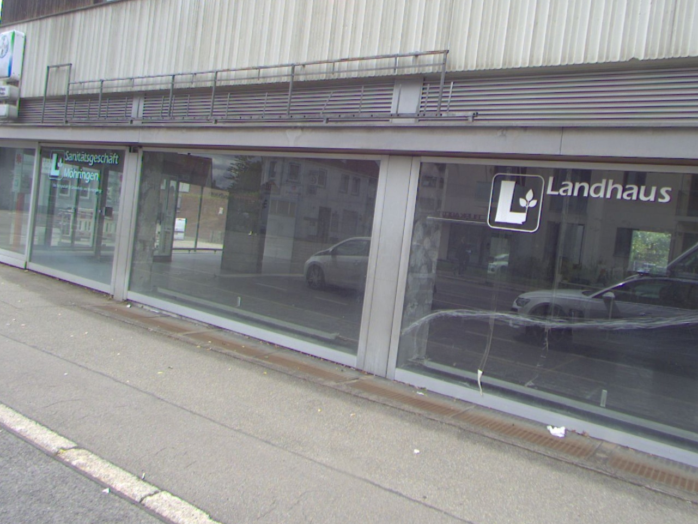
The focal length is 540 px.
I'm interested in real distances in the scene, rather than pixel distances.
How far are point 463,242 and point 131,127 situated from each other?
1201 centimetres

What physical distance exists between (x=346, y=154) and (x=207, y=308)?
10.3 feet

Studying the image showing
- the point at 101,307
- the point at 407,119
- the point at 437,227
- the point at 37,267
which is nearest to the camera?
the point at 407,119

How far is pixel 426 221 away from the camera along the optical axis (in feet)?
18.8

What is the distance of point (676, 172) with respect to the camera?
4094 millimetres

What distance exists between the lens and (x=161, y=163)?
28.5 feet

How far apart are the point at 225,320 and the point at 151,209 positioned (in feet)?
8.63

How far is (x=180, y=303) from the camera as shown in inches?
320

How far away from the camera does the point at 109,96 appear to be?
9.02m

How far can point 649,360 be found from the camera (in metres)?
7.85

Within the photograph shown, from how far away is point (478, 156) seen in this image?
198 inches

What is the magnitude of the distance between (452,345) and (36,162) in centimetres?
830

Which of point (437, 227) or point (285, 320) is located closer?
point (437, 227)

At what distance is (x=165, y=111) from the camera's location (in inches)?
317

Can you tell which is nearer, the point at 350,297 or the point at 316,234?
the point at 350,297

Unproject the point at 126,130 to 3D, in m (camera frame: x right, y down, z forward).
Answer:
(-3.22, -1.85, 8.13)

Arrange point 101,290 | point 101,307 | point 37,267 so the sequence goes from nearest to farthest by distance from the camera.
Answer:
point 101,307, point 101,290, point 37,267

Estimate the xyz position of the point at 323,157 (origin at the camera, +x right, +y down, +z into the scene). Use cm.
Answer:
(-28, -116, 622)

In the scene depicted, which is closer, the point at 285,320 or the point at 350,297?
the point at 285,320

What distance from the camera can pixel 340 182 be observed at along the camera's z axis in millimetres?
12645

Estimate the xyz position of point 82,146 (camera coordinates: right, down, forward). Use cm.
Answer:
(-445, -187, 943)

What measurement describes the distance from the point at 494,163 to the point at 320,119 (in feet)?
6.79

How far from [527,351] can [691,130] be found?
428 centimetres
